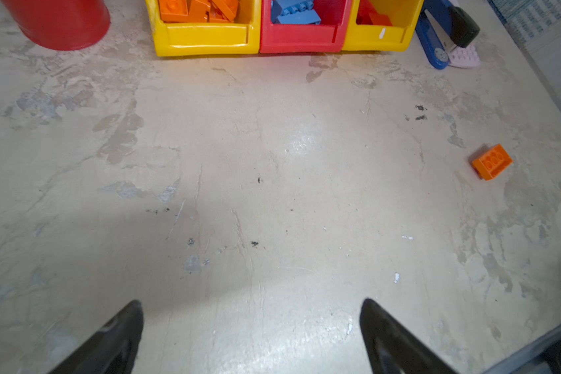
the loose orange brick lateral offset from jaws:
Right 36 centimetres.
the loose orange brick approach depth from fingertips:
24 centimetres.
